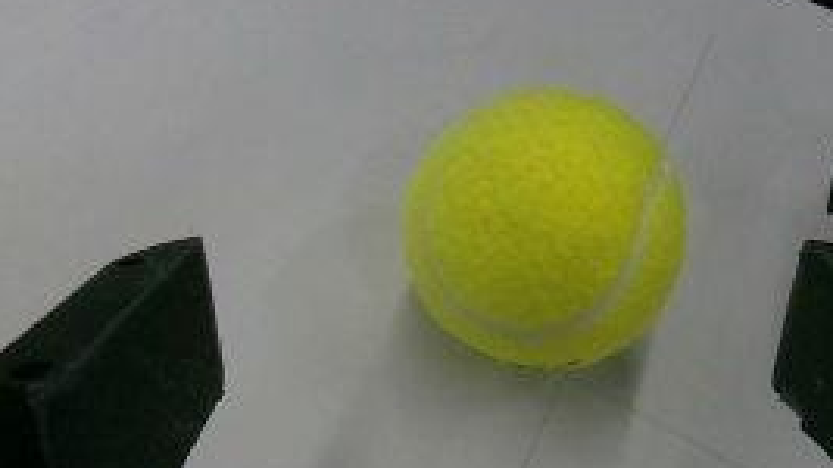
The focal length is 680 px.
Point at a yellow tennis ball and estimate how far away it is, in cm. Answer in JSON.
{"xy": [544, 232], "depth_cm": 13.5}
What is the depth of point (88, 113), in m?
0.200
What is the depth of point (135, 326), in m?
0.077
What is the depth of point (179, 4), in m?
0.232
